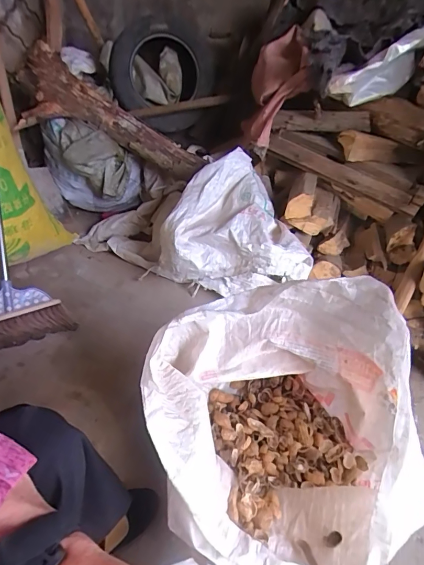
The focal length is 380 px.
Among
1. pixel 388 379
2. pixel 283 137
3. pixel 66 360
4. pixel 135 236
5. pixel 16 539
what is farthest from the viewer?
pixel 135 236

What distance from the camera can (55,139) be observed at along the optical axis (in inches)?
51.08

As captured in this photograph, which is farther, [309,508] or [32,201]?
[32,201]

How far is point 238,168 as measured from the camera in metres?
1.046

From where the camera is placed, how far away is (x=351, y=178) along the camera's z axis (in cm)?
107.8

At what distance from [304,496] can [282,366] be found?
15.2cm

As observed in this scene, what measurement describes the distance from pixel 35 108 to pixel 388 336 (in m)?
1.266

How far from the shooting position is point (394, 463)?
13.81 inches

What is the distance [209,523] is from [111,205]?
1.225 m

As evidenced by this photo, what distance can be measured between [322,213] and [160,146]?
1.903ft

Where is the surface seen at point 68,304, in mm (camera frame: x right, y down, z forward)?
(-390, 61, 1027)

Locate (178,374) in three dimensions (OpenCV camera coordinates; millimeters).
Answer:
(-40, 109, 448)

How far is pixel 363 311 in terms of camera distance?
0.420 metres

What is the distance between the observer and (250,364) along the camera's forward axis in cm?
46.1

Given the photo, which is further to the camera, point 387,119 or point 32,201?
point 32,201

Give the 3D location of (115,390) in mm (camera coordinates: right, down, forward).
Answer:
(-209, 234, 814)

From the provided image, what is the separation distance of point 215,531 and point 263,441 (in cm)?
12.9

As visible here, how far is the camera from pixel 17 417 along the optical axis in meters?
0.328

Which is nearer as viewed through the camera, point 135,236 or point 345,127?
point 345,127

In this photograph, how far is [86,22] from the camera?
1377mm

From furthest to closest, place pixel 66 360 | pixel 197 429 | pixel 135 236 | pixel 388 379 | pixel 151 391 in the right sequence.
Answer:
1. pixel 135 236
2. pixel 66 360
3. pixel 388 379
4. pixel 197 429
5. pixel 151 391

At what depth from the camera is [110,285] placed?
1127 millimetres

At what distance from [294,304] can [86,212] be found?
120.0 centimetres
